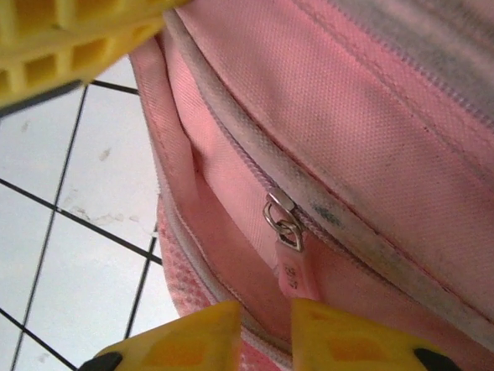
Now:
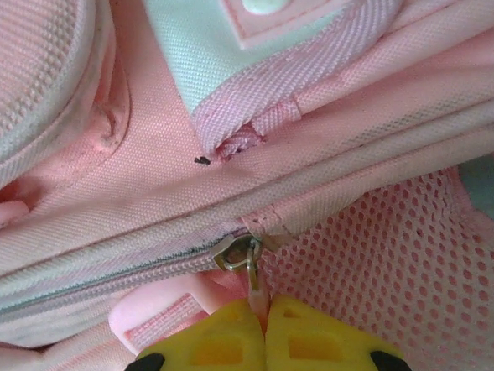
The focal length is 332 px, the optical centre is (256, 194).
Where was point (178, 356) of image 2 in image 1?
on the gripper
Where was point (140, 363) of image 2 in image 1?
on the gripper
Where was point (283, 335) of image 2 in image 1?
on the gripper
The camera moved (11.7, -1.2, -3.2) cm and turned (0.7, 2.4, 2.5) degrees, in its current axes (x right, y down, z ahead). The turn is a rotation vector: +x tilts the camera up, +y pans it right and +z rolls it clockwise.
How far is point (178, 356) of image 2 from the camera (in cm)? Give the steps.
Match in image 1: it moves with the camera, so can't triangulate
Estimated depth ≈ 6.3 cm
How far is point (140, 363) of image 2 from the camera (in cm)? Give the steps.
Match in image 1: it moves with the camera, so can't triangulate
Estimated depth ≈ 6.1 cm
